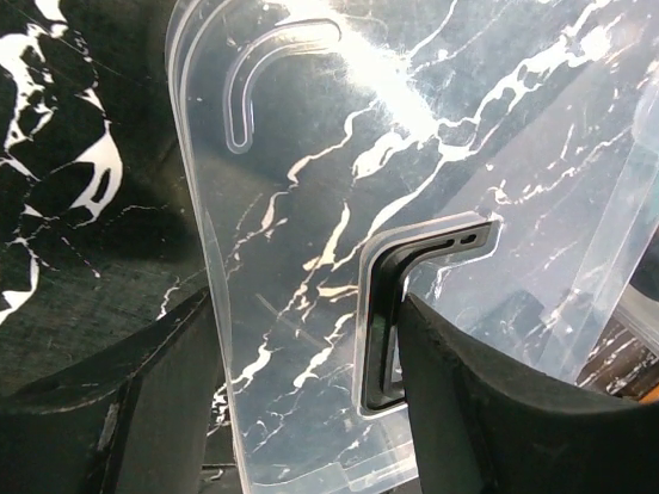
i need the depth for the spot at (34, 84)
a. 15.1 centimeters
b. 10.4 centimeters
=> b.
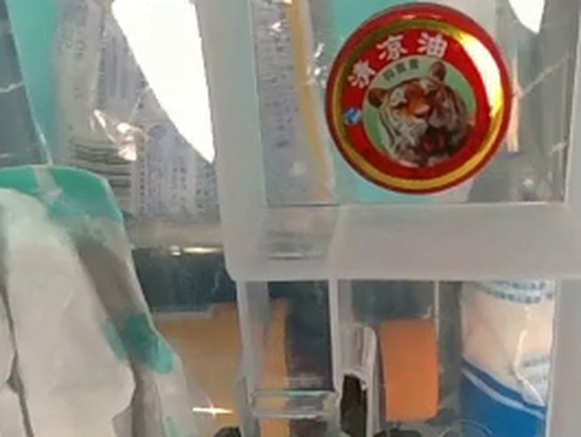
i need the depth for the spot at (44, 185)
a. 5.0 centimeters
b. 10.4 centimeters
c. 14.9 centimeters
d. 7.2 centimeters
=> c.
